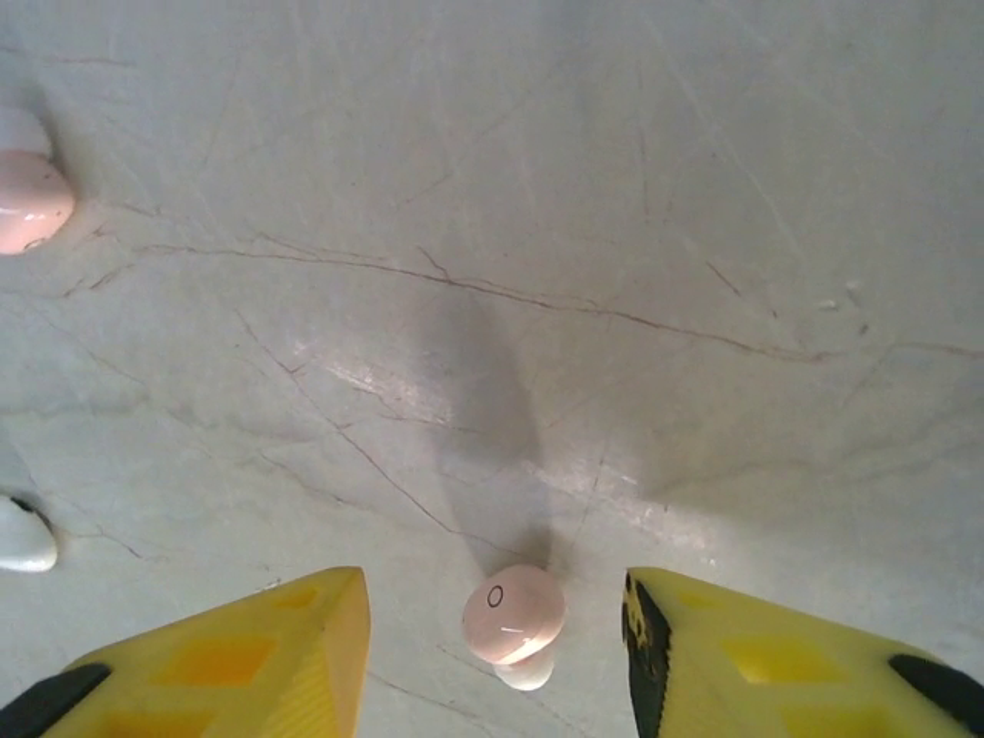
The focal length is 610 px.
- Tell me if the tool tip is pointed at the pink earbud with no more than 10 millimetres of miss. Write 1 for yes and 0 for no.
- 0
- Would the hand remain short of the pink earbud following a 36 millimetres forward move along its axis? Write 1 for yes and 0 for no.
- 0
